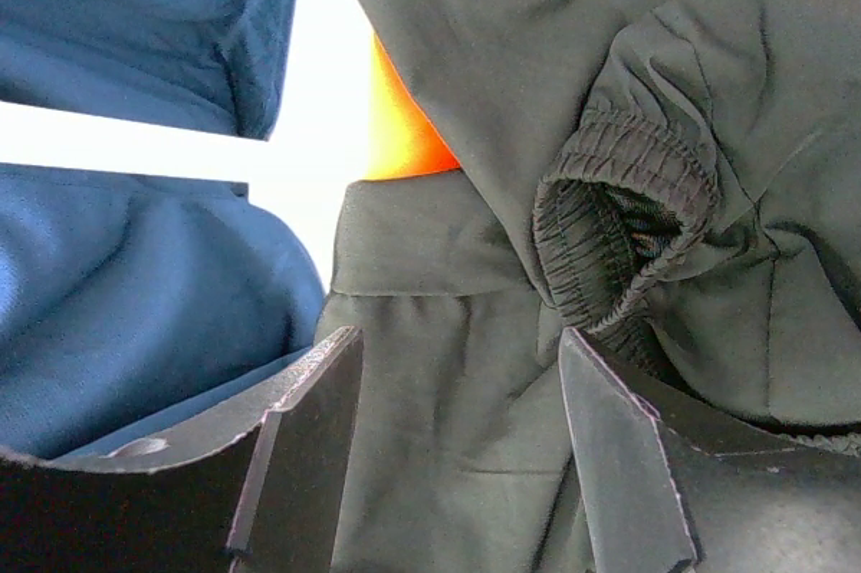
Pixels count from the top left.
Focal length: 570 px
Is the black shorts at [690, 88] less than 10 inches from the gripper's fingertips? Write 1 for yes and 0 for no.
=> 1
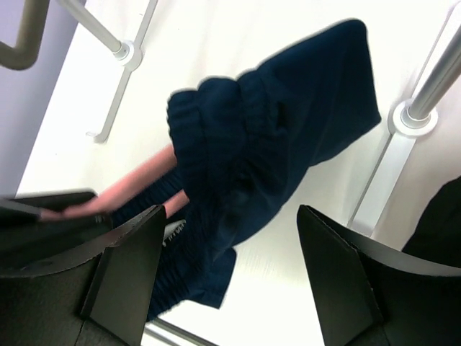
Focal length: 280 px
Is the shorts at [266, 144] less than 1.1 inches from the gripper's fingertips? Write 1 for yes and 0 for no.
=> 0
